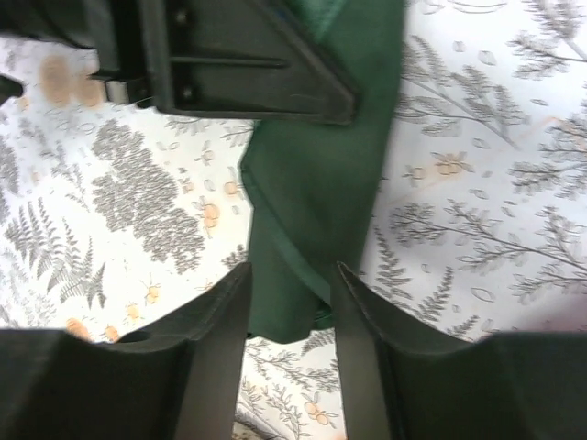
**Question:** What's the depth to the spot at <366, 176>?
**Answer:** 17.8 centimeters.

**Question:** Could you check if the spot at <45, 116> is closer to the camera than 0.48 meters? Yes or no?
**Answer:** Yes.

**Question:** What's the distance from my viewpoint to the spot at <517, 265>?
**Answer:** 17.0 centimeters.

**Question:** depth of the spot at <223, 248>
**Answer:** 24.8 centimeters.

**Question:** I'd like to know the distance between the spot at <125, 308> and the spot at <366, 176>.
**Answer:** 24.7 centimeters.

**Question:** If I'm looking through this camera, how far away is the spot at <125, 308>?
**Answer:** 31.2 centimeters.

